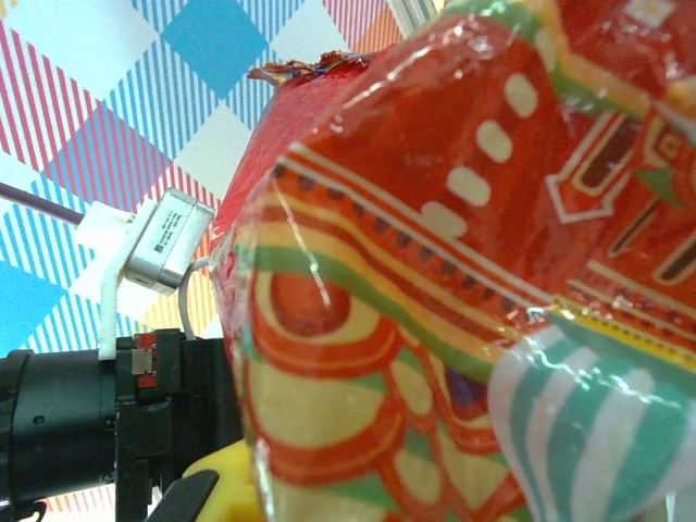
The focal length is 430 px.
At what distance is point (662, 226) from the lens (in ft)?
0.221

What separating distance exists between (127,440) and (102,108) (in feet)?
1.200

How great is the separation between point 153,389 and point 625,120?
0.521 ft

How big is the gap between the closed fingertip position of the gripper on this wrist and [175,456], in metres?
0.102

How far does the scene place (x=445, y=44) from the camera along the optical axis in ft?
0.209

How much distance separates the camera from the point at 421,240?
66 millimetres

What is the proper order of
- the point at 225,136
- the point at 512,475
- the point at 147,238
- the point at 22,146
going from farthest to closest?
the point at 225,136 > the point at 22,146 > the point at 147,238 > the point at 512,475

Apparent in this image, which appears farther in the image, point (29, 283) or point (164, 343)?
point (29, 283)

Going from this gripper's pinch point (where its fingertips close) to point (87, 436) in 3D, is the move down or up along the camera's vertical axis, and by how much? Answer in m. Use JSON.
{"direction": "down", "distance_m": 0.029}

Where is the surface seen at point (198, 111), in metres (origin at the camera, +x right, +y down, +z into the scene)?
(-0.157, -0.164, 0.462)

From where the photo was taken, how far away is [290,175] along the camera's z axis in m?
0.061

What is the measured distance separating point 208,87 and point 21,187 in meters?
0.205

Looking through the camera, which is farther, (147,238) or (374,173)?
(147,238)

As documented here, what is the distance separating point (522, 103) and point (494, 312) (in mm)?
32

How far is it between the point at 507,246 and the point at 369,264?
0.076 ft

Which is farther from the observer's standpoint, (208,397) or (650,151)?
(208,397)

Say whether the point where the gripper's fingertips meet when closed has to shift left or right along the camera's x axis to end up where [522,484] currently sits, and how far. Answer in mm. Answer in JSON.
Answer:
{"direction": "right", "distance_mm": 23}

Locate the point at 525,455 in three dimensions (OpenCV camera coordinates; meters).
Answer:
(0.025, 0.027, 0.059)

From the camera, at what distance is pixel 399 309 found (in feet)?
0.205

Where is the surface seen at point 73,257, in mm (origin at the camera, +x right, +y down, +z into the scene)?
(-274, -5, 430)

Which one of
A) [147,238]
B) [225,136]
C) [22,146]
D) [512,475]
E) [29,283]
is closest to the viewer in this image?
[512,475]

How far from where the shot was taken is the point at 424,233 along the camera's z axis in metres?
0.066

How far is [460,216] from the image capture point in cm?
6.7

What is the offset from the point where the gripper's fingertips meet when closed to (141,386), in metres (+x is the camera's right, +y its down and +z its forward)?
(-0.075, 0.010, 0.062)

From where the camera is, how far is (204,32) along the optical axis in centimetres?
43.8

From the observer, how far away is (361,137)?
0.063m
